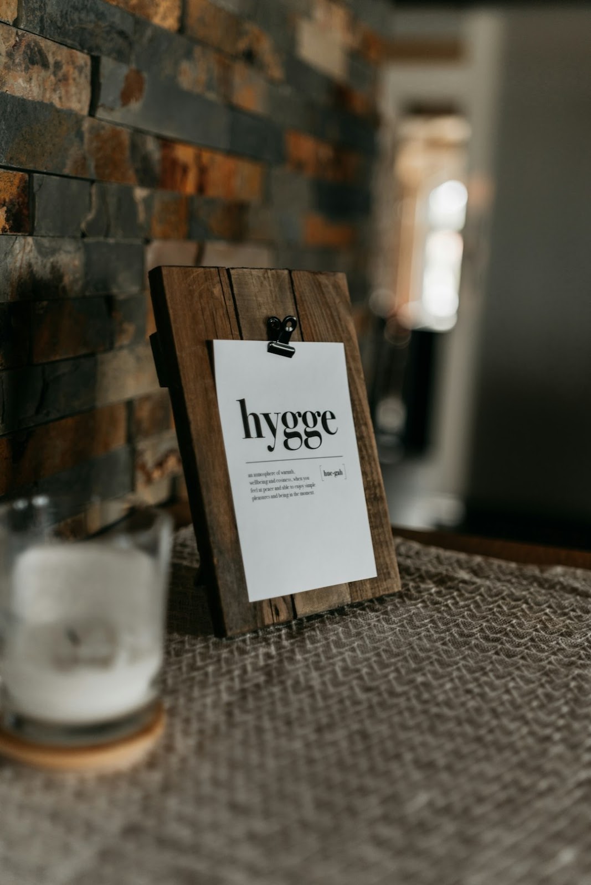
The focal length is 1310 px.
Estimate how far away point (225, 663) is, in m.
0.780
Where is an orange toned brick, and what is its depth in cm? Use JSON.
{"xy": [68, 328], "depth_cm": 94.8}
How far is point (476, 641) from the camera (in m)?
0.823
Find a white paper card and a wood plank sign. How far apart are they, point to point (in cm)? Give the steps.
White paper card: pixel (293, 467), depth: about 86.8 cm
Wood plank sign: pixel (272, 440), depth: about 86.0 cm
Difference across the image: about 2.2 cm
Depth difference = 86.8 - 86.0 = 0.8 cm
Total distance = sqrt(difference across the image^2 + depth difference^2) = sqrt(2.2^2 + 0.8^2) = 2.3 cm
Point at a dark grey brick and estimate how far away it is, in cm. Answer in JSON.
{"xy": [160, 106], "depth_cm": 102.6}
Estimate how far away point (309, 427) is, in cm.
88.5
